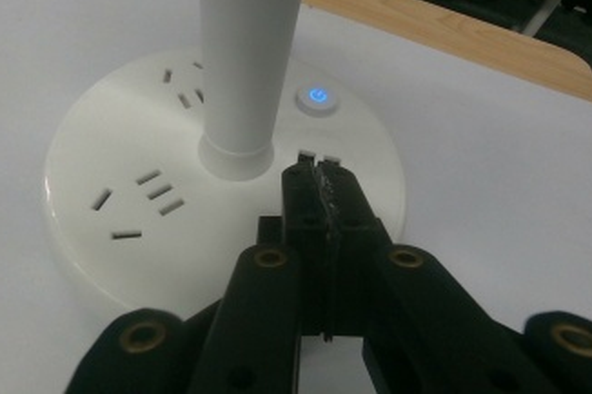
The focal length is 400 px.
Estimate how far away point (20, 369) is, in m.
0.111
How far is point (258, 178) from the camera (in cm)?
12.6
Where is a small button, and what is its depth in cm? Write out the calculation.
Pixel: (316, 98)
Edge pixels: (296, 99), (338, 99)
Size in pixels = 338 - 296 = 42 px
True size ≈ 1.6 cm
Distance from the camera = focal length * true size / size in pixels = 400 * 1.6 / 42 = 15.2 cm
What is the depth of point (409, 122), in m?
0.198
